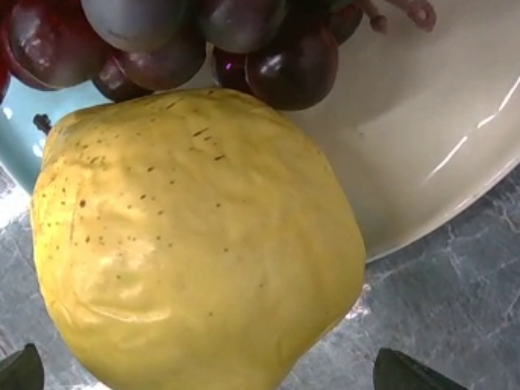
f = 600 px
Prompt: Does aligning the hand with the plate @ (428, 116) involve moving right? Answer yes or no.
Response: Yes

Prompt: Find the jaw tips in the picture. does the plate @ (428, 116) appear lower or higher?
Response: Higher

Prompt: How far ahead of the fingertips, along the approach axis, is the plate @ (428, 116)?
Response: Approx. 1.8 inches

